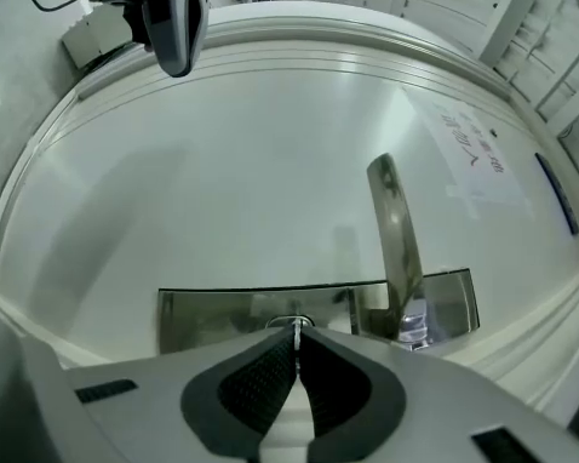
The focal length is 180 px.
Prompt: How far back from the lens is the handle at x=390, y=227? A rough figure will do. Use a full sentence.
Response: The handle at x=390, y=227 has a depth from the camera of 12 cm.

Prompt: How far back from the lens is the lock plate at x=212, y=316? A rough figure will do. Use a full sentence.
Response: The lock plate at x=212, y=316 has a depth from the camera of 15 cm.

Prompt: How far back from the lens is the surface at x=402, y=323? A rough figure will do. Use a full sentence.
Response: The surface at x=402, y=323 has a depth from the camera of 9 cm.

Prompt: How far back from the lens is the surface at x=177, y=108? A rough figure will do. Use a full sentence.
Response: The surface at x=177, y=108 has a depth from the camera of 28 cm.

